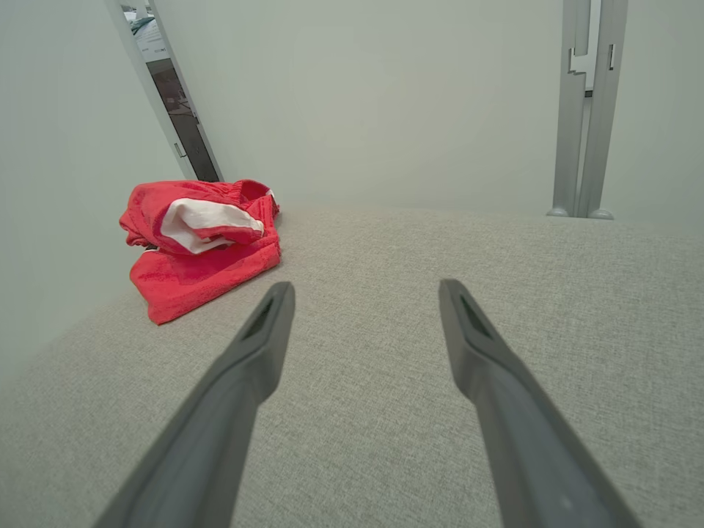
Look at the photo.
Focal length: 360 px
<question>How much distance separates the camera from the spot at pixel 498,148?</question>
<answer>Looks like 65.4 cm.</answer>
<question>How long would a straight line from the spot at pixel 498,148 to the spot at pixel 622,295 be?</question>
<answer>Best guess: 46.7 cm.</answer>
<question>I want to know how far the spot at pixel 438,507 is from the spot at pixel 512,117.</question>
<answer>Approximately 62.0 cm.</answer>
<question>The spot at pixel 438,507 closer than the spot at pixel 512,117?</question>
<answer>yes</answer>
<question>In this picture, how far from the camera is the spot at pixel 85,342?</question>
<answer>About 39.1 cm.</answer>
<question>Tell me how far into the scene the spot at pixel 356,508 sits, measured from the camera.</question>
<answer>The depth is 18.5 cm.</answer>
